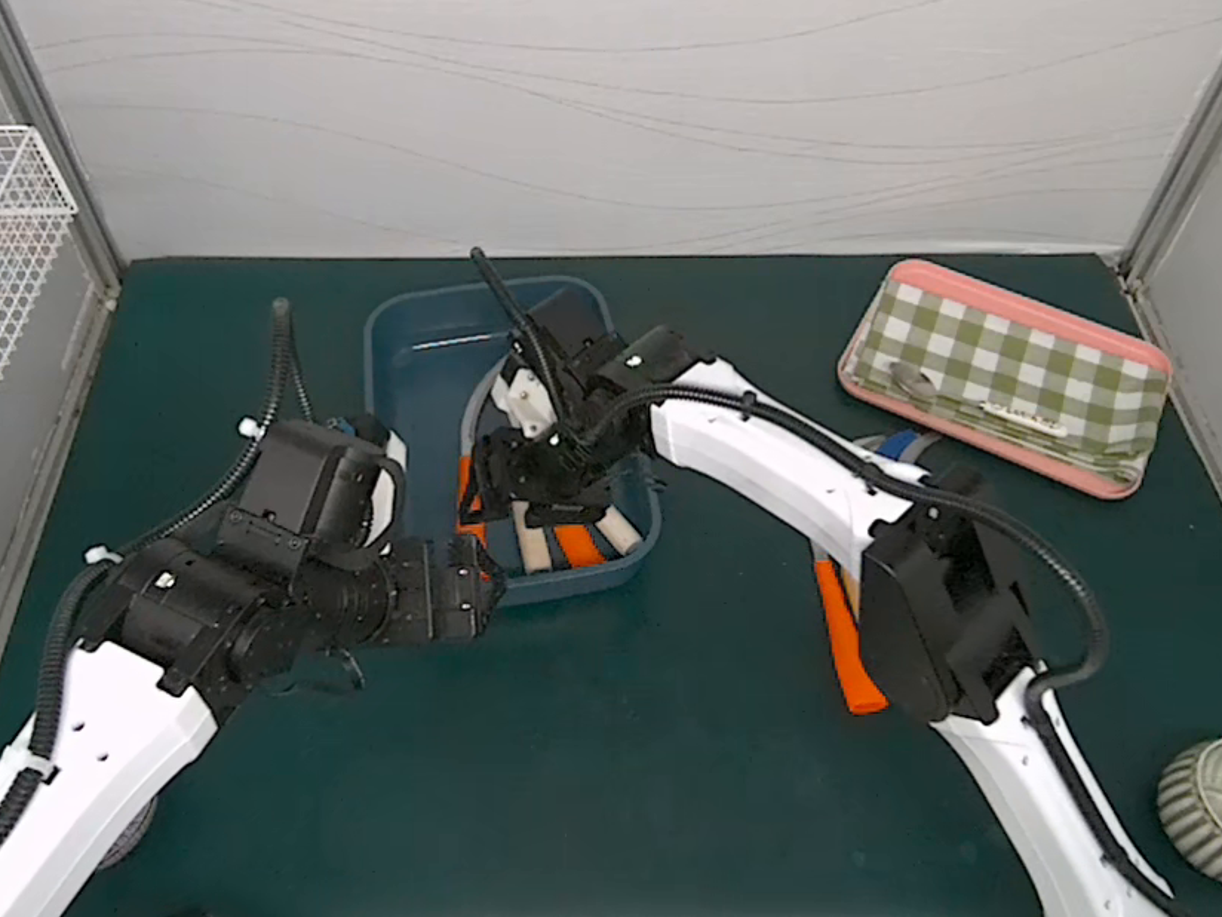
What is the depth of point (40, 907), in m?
0.444
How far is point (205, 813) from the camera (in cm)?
87.2
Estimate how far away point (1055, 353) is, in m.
1.137
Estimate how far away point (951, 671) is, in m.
0.602
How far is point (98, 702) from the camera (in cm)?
47.7
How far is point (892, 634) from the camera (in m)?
0.603
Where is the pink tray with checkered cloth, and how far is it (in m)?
(1018, 376), 1.132 m
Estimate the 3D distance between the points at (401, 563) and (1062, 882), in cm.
44.3
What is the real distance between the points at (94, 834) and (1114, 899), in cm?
56.8
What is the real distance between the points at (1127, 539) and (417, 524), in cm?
67.3
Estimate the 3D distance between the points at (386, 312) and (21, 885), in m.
0.713
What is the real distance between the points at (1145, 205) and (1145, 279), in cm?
9.3
